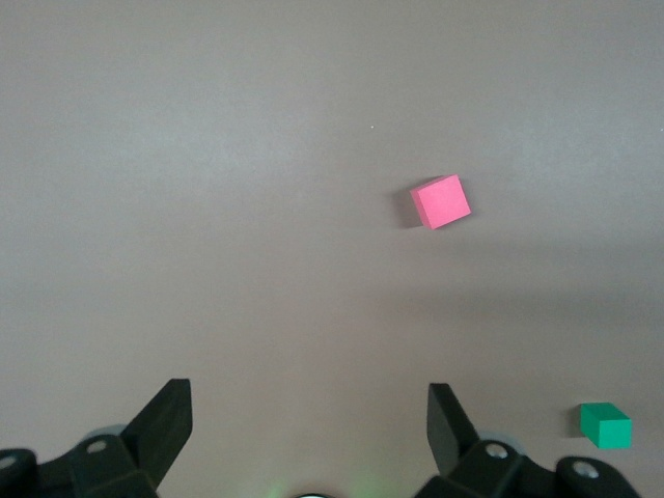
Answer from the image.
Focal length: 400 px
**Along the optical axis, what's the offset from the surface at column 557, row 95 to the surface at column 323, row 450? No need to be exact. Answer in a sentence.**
Along the optical axis, the surface at column 323, row 450 is offset behind the surface at column 557, row 95 by 4 inches.

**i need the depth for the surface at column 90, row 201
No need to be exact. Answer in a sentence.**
The surface at column 90, row 201 lies at roughly 25 inches from the camera.

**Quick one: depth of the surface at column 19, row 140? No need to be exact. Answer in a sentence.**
Along the camera's viewing axis, the surface at column 19, row 140 is 24 inches out.

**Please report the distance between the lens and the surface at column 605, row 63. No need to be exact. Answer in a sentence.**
The estimated depth of the surface at column 605, row 63 from the camera is 23 inches.

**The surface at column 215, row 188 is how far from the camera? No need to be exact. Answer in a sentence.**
Looking through the camera, the surface at column 215, row 188 is about 25 inches away.

